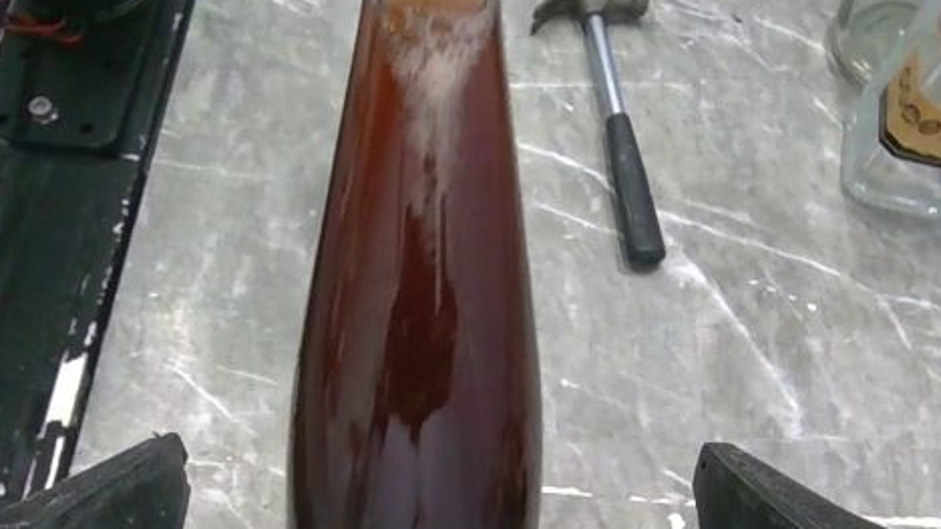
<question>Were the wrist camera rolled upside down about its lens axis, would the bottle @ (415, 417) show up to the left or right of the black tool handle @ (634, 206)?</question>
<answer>right</answer>
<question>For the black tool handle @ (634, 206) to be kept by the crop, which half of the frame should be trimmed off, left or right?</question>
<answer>left</answer>
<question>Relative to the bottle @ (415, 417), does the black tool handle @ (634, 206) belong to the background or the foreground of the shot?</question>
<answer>the background</answer>
